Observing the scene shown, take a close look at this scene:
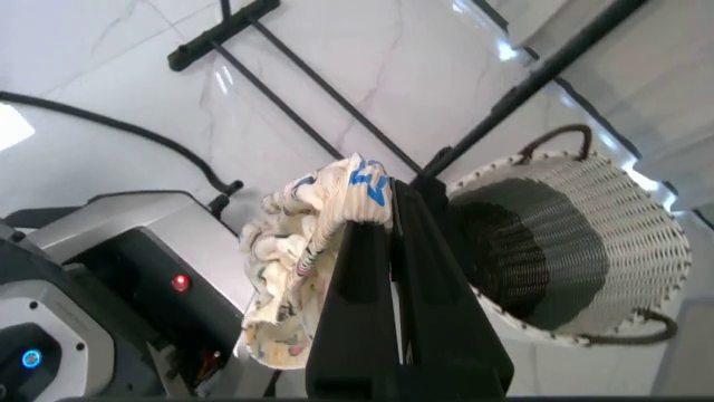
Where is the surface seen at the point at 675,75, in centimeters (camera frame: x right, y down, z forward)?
(95.7, -37.4, 105.7)

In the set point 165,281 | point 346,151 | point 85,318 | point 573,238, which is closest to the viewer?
point 85,318

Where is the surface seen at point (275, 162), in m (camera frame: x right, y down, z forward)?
(-0.213, -0.105, 0.977)

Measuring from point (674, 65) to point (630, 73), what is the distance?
0.353 ft

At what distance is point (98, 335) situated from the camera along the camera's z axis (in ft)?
1.164

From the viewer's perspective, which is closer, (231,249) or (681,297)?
(231,249)

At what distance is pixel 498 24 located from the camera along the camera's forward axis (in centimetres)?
131.1

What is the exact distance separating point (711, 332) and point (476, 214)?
81.4cm

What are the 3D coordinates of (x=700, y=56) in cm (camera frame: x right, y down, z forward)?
(96.3, -40.2, 98.9)

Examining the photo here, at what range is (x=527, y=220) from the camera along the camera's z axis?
89.9 centimetres

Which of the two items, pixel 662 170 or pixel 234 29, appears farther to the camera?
pixel 662 170

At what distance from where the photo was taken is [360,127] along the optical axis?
3.508 ft

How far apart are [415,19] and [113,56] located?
0.935 metres

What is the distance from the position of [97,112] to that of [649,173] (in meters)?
1.717

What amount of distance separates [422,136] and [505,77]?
0.430 meters

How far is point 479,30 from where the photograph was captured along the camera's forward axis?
1.300 metres

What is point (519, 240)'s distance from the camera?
94.5cm

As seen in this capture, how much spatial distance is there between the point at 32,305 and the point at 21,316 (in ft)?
0.039

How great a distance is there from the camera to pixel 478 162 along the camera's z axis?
1.134 meters

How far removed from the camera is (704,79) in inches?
40.04

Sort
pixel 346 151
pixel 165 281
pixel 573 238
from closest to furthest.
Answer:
pixel 165 281 → pixel 573 238 → pixel 346 151

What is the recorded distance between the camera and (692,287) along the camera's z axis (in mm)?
1194

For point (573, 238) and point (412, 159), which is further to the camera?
point (412, 159)
